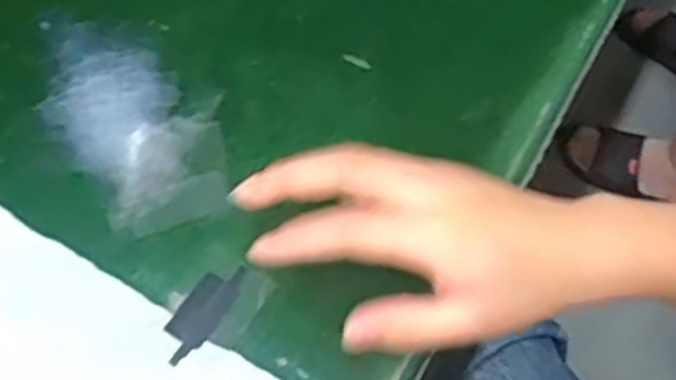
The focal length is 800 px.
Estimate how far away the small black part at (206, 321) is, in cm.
35.5
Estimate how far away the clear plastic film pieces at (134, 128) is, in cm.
41.0
